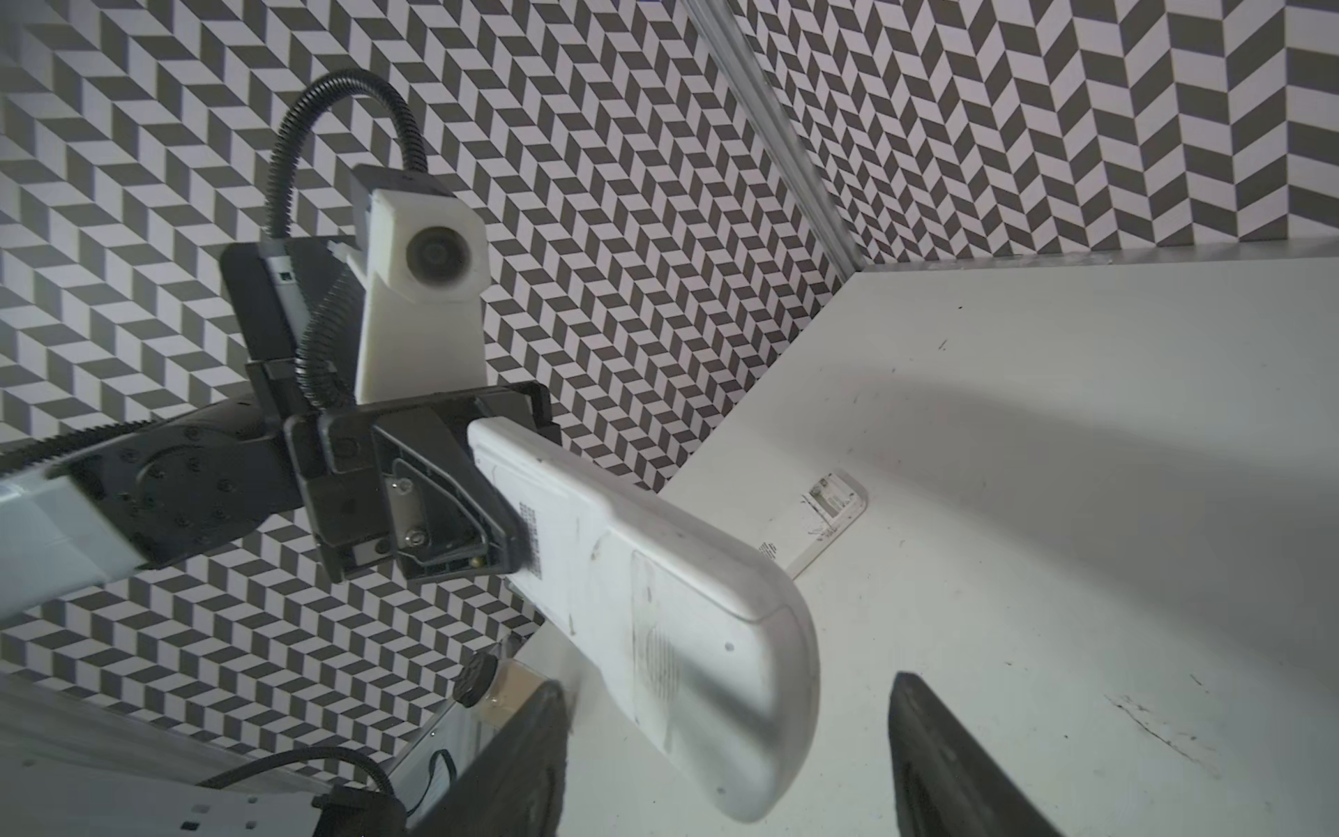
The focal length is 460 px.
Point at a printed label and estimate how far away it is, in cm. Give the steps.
Position in the image: (528, 540)
Edge pixels: (525, 503), (538, 577)
Apparent size = sqrt((538 - 525)**2 + (577 - 503)**2) = 75 px
Actual size ~ 2.3 cm
Depth = focal length * actual size / apparent size = 460 * 2.3 / 75 = 14.1 cm
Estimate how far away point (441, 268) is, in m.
0.174
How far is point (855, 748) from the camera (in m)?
0.278
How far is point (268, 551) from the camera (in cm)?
54.5
